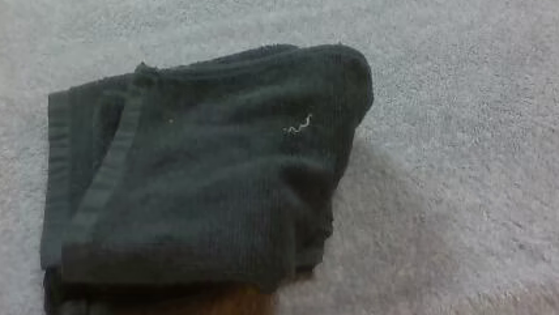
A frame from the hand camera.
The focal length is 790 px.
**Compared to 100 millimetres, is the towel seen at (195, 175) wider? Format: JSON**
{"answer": true}

